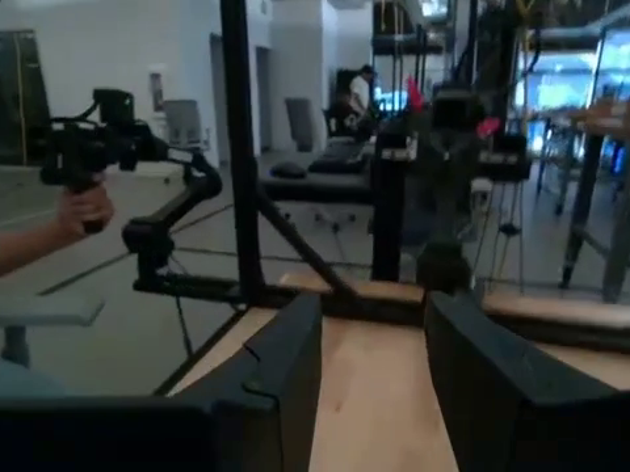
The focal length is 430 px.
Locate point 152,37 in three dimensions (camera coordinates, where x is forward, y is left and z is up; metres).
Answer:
(5.334, 1.999, 2.457)

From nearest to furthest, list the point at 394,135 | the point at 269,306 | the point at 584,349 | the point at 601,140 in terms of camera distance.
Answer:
the point at 394,135 → the point at 584,349 → the point at 269,306 → the point at 601,140

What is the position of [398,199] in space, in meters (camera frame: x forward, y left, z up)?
(1.005, -0.198, 0.085)

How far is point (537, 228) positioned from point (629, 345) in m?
3.63

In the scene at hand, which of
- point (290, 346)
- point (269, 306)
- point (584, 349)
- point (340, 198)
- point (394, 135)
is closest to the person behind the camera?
point (290, 346)

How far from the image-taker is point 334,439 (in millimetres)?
519

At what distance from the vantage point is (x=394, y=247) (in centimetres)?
103.8

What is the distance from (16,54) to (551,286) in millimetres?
6464

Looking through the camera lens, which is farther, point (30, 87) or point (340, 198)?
point (30, 87)

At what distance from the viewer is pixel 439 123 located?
0.56m

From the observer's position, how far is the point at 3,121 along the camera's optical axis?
5.58 meters

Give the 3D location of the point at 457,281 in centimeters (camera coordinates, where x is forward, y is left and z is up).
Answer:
(71.5, -24.2, -7.7)

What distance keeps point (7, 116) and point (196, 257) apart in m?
4.05

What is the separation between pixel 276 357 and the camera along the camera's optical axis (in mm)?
72

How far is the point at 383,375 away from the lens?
640 mm

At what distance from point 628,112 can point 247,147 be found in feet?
7.87

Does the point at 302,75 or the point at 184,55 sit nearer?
the point at 184,55

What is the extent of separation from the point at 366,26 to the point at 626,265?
461.8cm

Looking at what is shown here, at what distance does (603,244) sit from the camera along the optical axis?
236.8 cm

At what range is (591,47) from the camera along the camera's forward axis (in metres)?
4.58

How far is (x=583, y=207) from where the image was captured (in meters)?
2.70

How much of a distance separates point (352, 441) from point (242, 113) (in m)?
0.54

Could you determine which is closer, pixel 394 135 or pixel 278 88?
pixel 394 135
